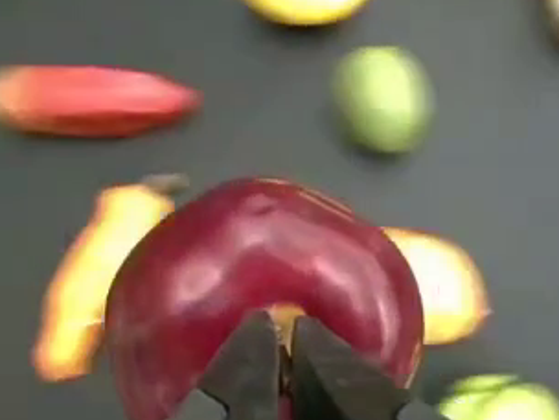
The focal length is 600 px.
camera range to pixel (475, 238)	35.9 centimeters
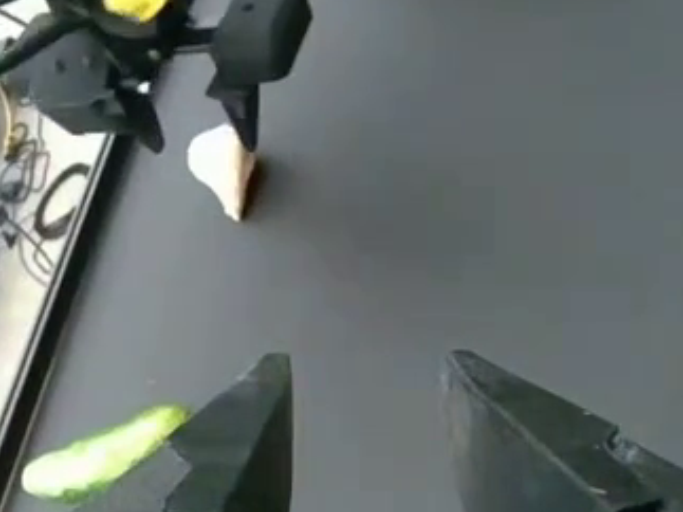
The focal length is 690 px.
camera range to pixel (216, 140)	49.4 centimeters
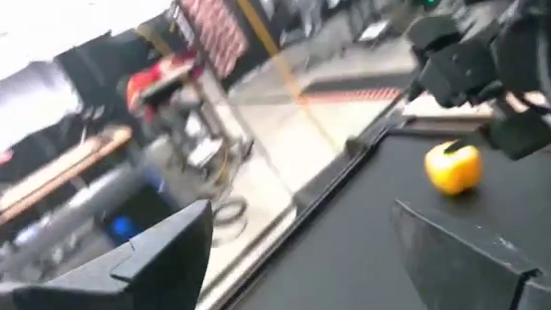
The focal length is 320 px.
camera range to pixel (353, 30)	445.0 centimeters
